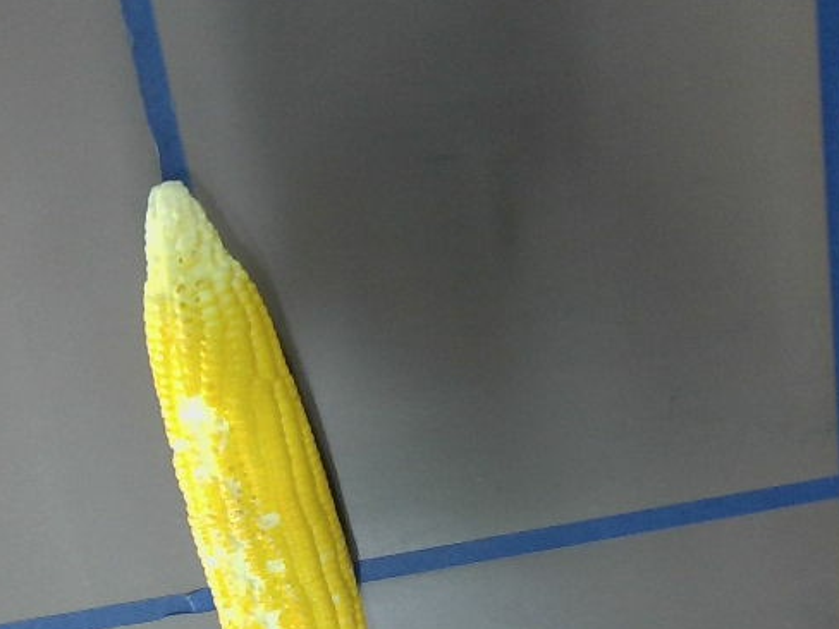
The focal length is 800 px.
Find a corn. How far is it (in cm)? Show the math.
Location: (262, 516)
Endpoints: (174, 457), (306, 418)
Apparent size = √((306 - 174)² + (457 - 418)²) = 138 px
True size ≈ 4.7 cm
Distance from the camera = focal length × true size / apparent size = 800 × 4.7 / 138 = 27.2 cm
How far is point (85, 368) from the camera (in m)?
0.299
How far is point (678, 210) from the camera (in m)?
0.295
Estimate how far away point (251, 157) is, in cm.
28.4
